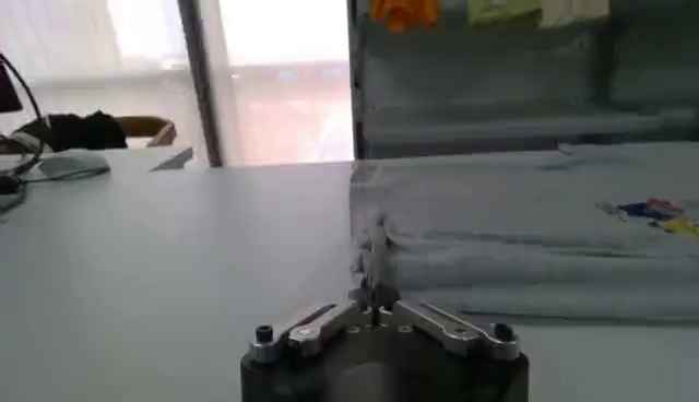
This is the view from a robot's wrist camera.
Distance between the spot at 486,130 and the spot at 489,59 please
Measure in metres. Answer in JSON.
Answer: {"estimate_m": 0.47}
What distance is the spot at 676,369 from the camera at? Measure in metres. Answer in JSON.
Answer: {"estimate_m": 0.18}
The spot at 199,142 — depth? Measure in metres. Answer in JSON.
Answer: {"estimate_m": 1.74}
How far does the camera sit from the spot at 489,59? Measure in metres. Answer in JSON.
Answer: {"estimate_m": 1.37}
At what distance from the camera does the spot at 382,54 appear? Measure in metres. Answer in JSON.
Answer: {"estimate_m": 1.36}
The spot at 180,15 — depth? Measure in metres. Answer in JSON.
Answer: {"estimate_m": 1.53}
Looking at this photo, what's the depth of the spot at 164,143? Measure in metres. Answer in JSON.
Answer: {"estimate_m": 1.28}
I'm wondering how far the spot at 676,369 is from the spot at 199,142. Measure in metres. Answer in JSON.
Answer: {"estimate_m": 1.84}
